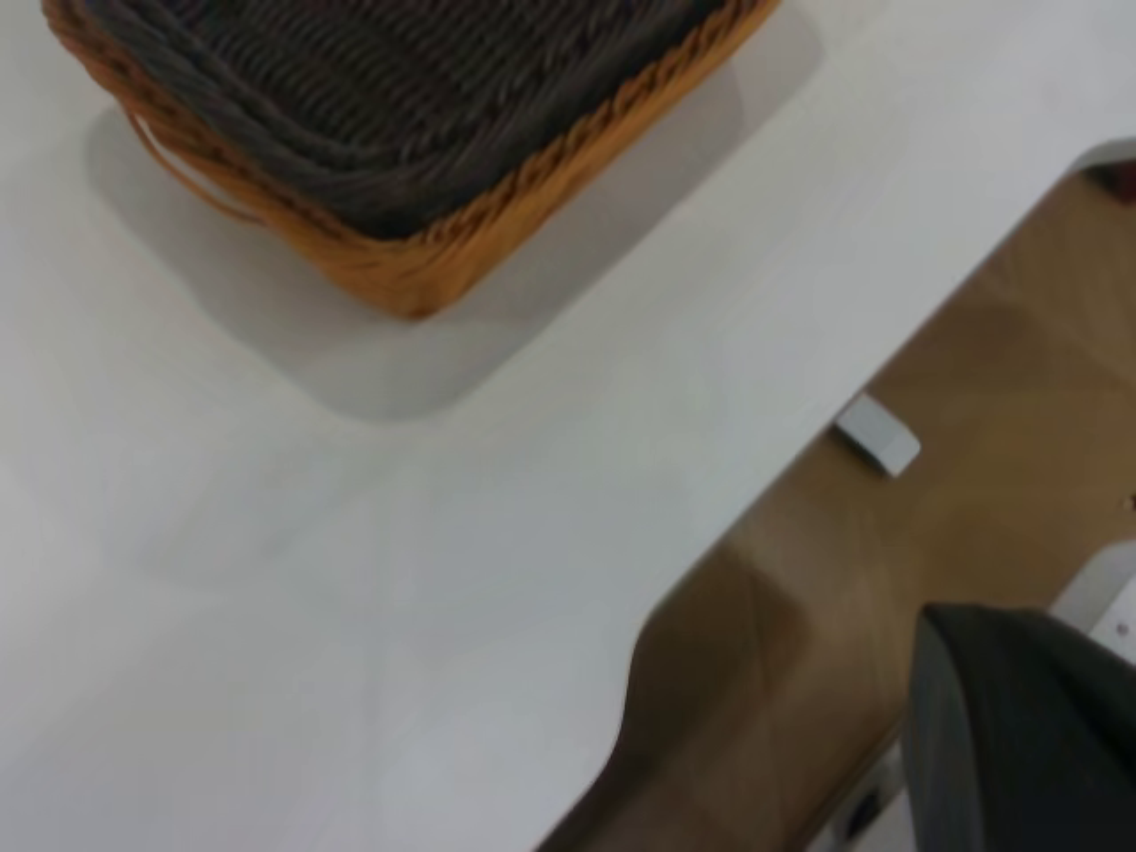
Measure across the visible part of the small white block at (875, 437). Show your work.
True size: about 7.2 cm
Edge pixels: (862, 453), (895, 416)
Size in the image = sqrt((895 - 862)^2 + (453 - 416)^2) = 50 px
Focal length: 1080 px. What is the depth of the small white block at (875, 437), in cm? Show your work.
Depth = focal length * true size / size in the image = 1080 * 7.2 / 50 = 155.5 cm
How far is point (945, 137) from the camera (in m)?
0.56
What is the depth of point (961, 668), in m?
0.11
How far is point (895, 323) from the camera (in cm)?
50.9
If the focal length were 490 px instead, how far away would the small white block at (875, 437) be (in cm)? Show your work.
Depth = focal length * true size / size in the image = 490 * 7.2 / 50 = 70.6 cm
